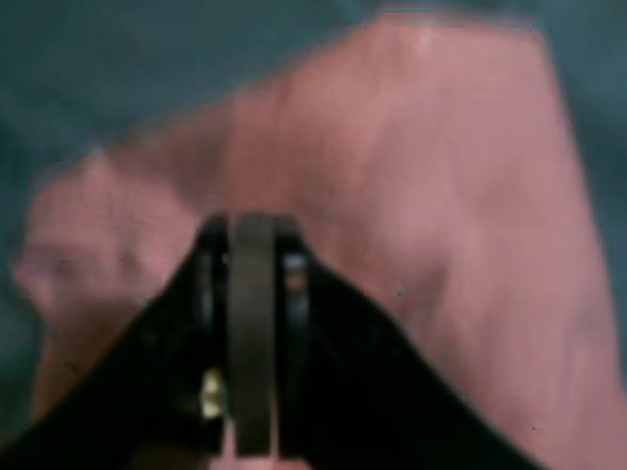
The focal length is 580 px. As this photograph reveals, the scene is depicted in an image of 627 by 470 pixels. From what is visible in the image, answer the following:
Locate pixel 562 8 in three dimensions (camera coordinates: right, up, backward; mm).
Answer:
(90, 82, -225)

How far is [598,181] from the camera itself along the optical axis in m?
0.203

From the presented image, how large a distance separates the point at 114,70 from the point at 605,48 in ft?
0.754

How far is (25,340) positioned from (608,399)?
25.5 centimetres

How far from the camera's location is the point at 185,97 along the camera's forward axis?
0.283 meters

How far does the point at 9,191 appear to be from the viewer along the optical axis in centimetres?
30.9

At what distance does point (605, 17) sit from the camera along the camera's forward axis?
218mm

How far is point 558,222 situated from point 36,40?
0.998 ft

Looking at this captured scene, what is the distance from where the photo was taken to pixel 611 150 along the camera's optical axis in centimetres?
20.4

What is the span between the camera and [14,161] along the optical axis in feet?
1.030

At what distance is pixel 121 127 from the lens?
0.293m

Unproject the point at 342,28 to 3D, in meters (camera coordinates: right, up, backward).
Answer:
(0.012, 0.090, -0.261)

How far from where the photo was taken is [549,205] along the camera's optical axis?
207mm

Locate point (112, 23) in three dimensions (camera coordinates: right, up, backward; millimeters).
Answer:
(-112, 117, -319)

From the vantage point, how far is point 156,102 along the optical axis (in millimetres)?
290
